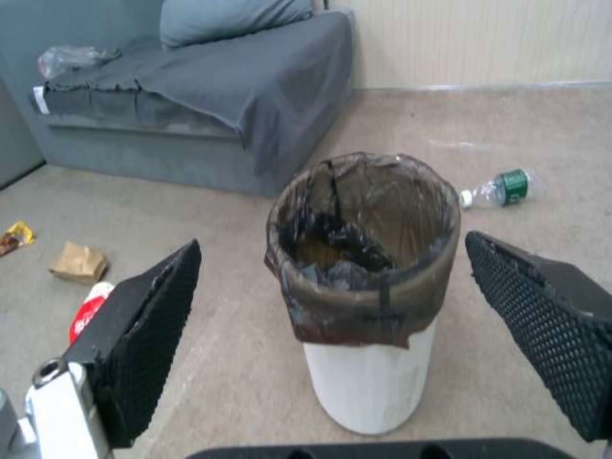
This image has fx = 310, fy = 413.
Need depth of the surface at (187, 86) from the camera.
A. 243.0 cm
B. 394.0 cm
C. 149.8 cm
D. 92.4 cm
D
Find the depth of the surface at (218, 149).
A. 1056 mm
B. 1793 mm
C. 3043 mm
A
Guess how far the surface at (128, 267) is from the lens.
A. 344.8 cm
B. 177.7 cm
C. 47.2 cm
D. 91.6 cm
D
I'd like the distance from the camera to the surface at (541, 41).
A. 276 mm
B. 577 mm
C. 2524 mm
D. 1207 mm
D
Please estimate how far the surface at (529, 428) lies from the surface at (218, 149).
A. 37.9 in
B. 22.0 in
A
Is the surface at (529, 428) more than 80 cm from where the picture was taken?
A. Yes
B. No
B
